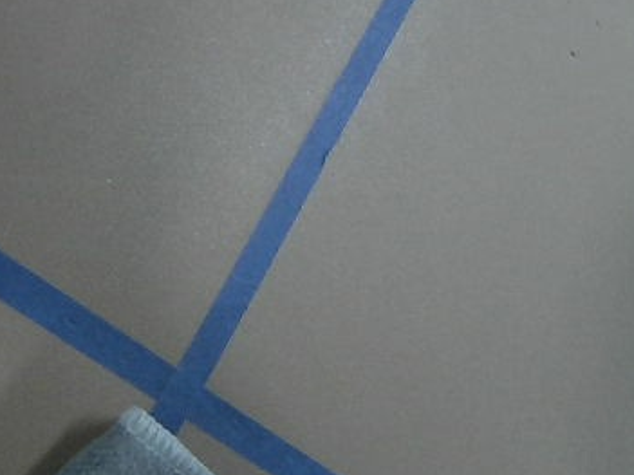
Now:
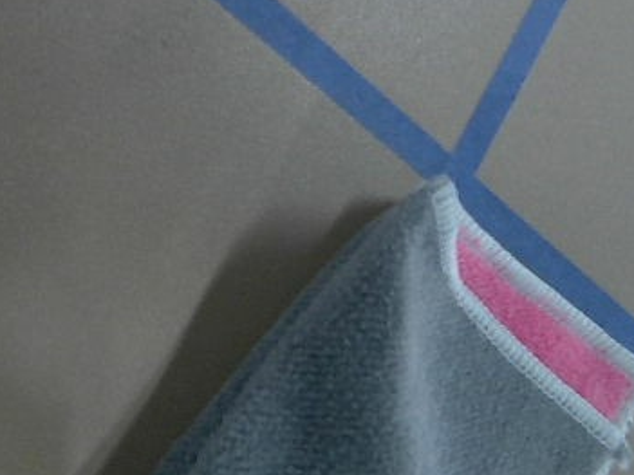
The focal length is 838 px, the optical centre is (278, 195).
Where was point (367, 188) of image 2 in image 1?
[83, 410]
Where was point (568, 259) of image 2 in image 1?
[315, 459]
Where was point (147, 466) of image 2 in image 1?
out of view
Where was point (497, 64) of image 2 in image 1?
[227, 276]
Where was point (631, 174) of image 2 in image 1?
[382, 369]
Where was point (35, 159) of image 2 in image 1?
out of view
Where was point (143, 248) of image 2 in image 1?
out of view
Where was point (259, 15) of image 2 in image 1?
out of view
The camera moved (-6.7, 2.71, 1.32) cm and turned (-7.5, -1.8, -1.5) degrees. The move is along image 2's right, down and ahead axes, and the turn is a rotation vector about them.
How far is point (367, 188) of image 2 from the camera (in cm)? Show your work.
Same point in image 1: (83, 410)
Lens distortion: small
With the camera's turn undone = (83, 410) rotated by (7.5, 1.8, 1.5) degrees = (111, 291)
Disparity in x = 111 - 367 = -256 px
Pixels from centre = 111 - 278 = -167 px
Depth = (focal length * move right - pixels from centre * move ahead) / disparity = (838 * (-6.7) - (-167) * 1.32) / (-256) = (-5614.6 - (-220.44)) / (-256) = -5394.16 / (-256) = 21.1 cm
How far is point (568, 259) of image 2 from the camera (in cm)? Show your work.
Same point in image 1: (315, 459)
Lens distortion: small
With the camera's turn undone = (315, 459) rotated by (7.5, 1.8, 1.5) degrees = (335, 344)
Disparity in x = 335 - 568 = -233 px
Pixels from centre = 335 - 278 = 57 px
Depth = (focal length * move right - pixels from centre * move ahead) / disparity = (838 * (-6.7) - 57 * 1.32) / (-233) = (-5614.6 - 75.24) / (-233) = -5689.84 / (-233) = 24.4 cm
